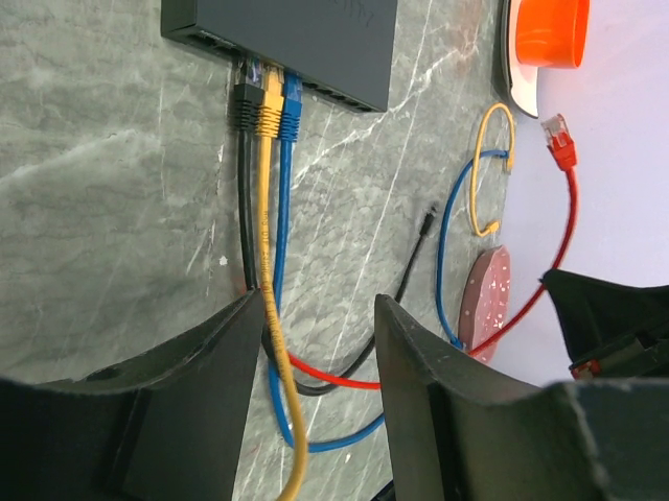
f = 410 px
| the spot at pixel column 557, row 341 camera depth | 68.6 cm. |
| which farther the spot at pixel column 33, row 77 vs the spot at pixel column 301, row 265 | The spot at pixel column 301, row 265. |
| depth of the spot at pixel column 61, row 149 | 15.1 cm. |
| distance the spot at pixel column 301, row 265 to the spot at pixel column 322, row 153 | 7.7 cm. |
| estimated 3D distance, the spot at pixel column 61, row 149 to the spot at pixel column 557, row 341 | 74.4 cm. |
| far object the spot at pixel column 668, row 189 vs the spot at pixel column 322, row 153 | The spot at pixel column 668, row 189. |
| the spot at pixel column 304, row 165 to the spot at pixel column 668, row 189 straight line | 61.8 cm. |
| the spot at pixel column 304, row 165 camera distance | 26.3 cm. |
